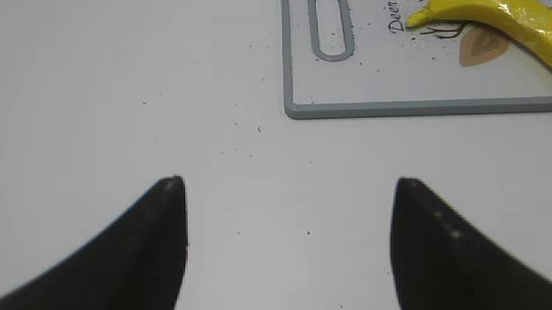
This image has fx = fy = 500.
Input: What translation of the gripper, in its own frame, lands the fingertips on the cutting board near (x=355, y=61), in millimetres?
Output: You'd move 65 mm right, 70 mm down and 334 mm forward.
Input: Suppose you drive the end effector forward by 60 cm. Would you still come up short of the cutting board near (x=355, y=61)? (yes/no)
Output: No.
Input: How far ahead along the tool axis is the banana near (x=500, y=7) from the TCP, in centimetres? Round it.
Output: Still 35 cm.
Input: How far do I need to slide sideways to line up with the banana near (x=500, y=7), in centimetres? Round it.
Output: It comes to 20 cm right.
